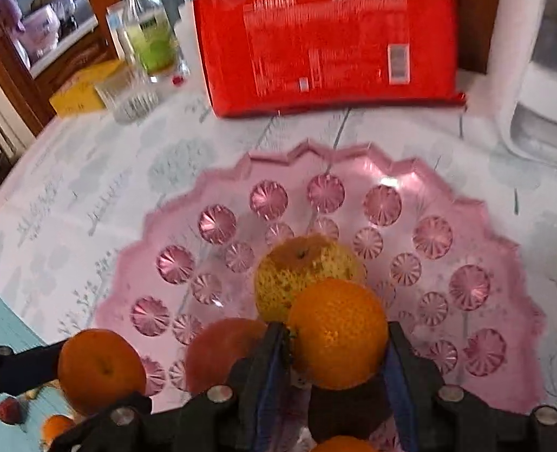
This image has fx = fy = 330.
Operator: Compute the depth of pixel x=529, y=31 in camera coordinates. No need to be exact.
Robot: around 0.17 m
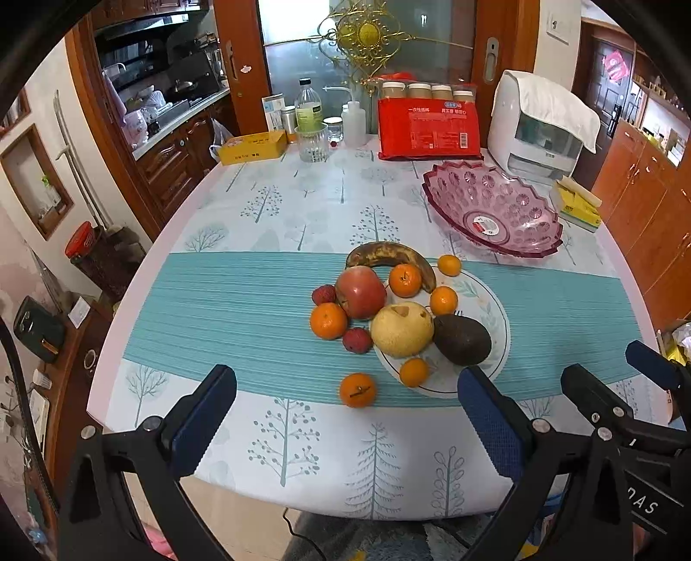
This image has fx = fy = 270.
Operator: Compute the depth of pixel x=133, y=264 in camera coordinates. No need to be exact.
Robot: around 1.22 m
